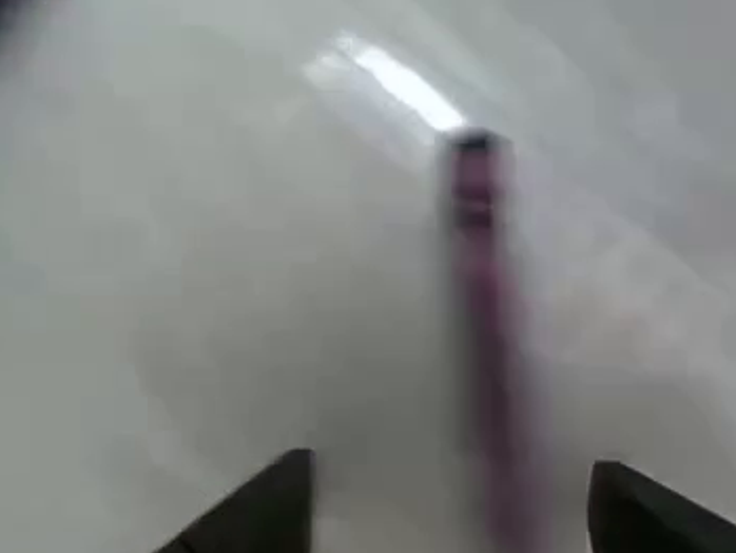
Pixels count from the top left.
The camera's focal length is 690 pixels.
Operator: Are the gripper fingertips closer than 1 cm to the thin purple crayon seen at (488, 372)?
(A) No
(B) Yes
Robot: A
